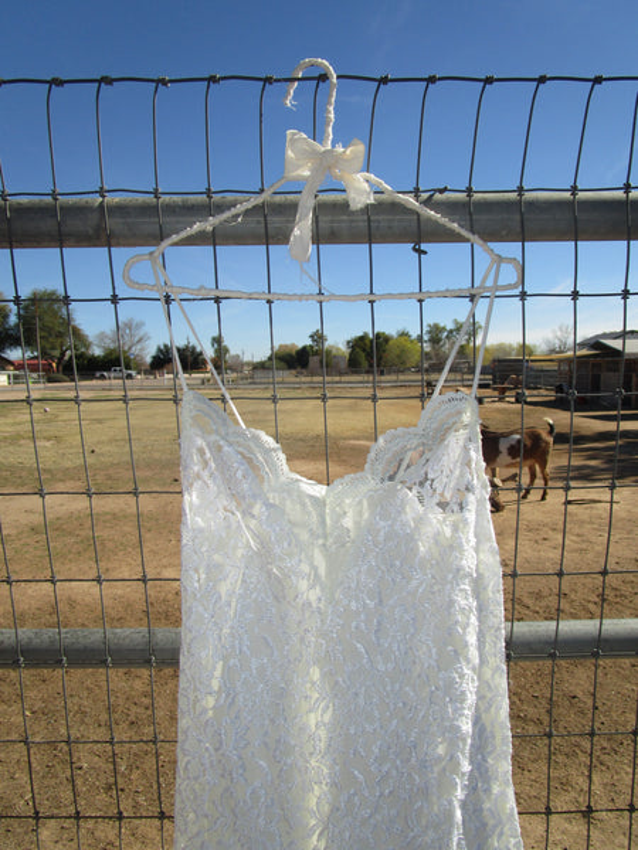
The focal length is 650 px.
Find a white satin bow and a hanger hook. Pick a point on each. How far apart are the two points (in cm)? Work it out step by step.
White satin bow: pixel (315, 174), depth ≈ 61.3 cm
Hanger hook: pixel (329, 94), depth ≈ 60.7 cm
Offset in the image plane ≈ 7.5 cm
Depth offset = 61.3 − 60.7 = 0.6 cm
Distance = √(offset in the image plane² + depth offset²) = √(7.5² + 0.6²) = 7.5 cm
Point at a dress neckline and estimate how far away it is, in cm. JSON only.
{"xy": [373, 449], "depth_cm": 63.8}
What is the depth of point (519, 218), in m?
0.79
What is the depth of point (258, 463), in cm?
64.3
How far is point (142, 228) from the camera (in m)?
0.78
